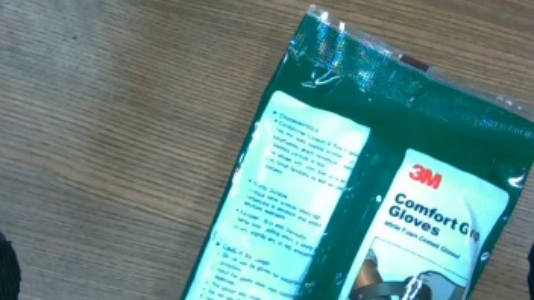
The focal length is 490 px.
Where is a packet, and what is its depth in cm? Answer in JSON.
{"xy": [386, 161], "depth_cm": 24.1}
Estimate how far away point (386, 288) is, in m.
0.242
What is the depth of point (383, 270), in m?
0.243
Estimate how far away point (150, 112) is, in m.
0.251
